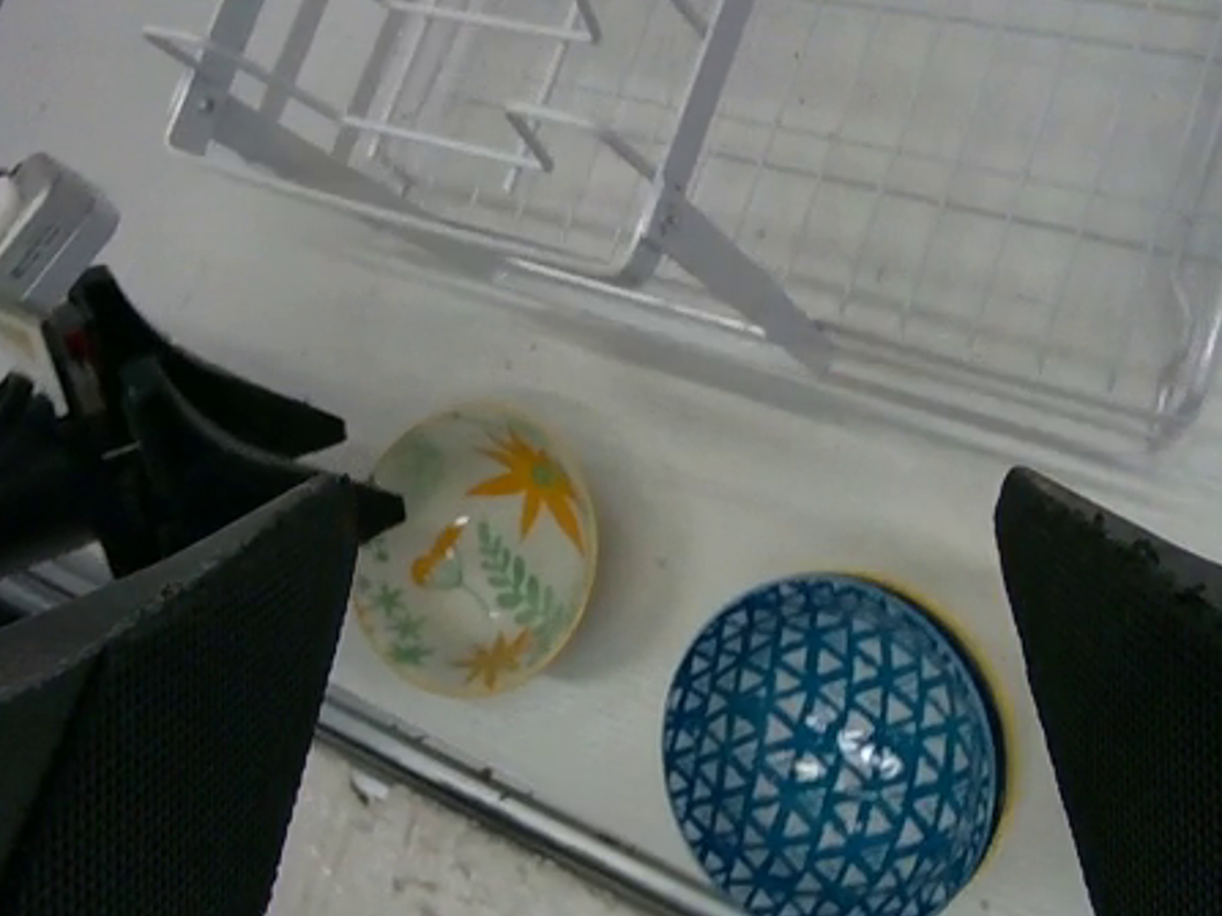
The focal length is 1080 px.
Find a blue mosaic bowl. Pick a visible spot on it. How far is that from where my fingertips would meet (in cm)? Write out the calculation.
Where the fingertips would meet: pixel (676, 466), depth ≈ 14.9 cm
Blue mosaic bowl: pixel (832, 723), depth ≈ 39.6 cm
Forward = object depth - fingertip depth = 39.6 - 14.9 = 24.7 cm
Right of the fingertips ≈ 5.5 cm
Down from the fingertips ≈ 12.4 cm
Total distance = √(forward² + right² + down²) = √(24.7² + 5.5² + 12.4²) = 28.2 cm
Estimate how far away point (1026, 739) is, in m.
0.414
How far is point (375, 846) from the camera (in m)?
0.487
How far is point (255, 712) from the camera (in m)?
0.112
